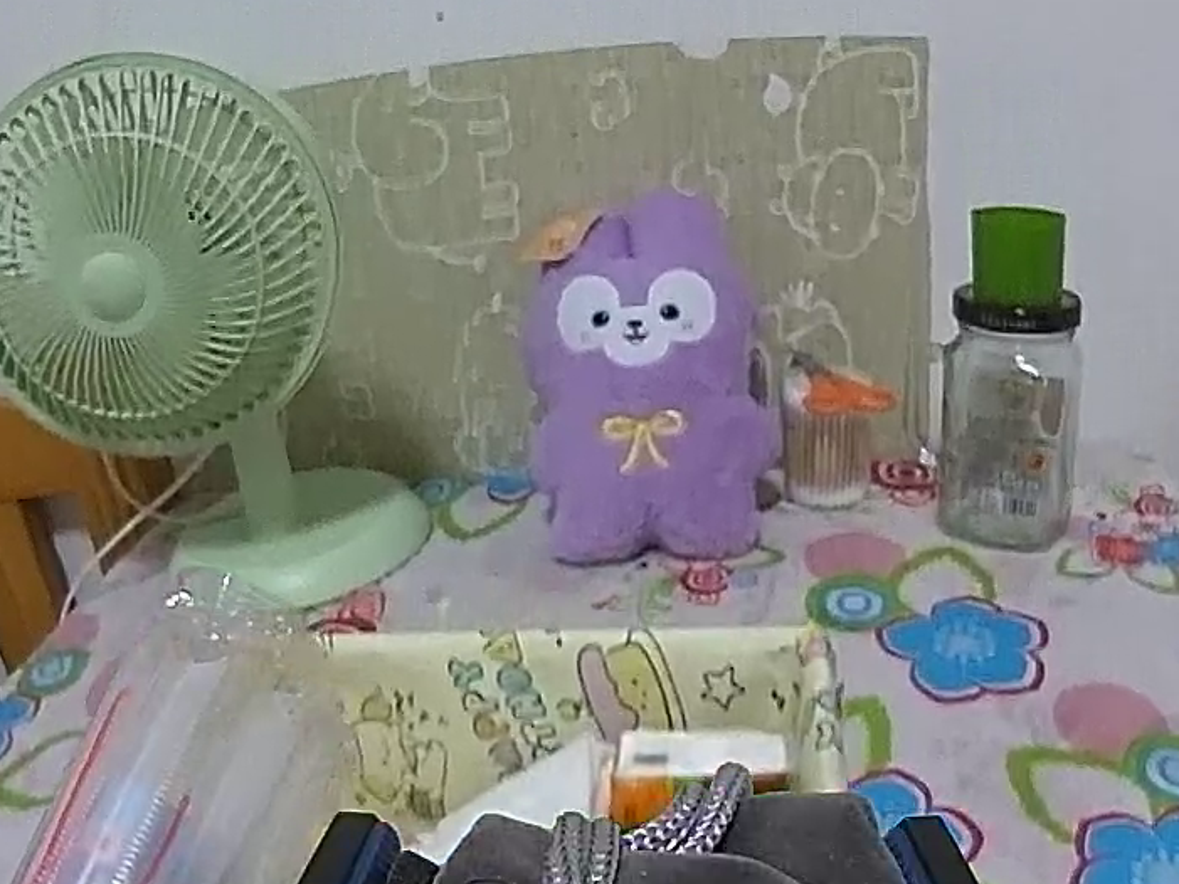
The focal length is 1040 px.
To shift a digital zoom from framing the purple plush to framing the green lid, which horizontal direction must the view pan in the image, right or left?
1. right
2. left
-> 1
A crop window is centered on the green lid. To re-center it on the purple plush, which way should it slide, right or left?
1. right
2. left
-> 2
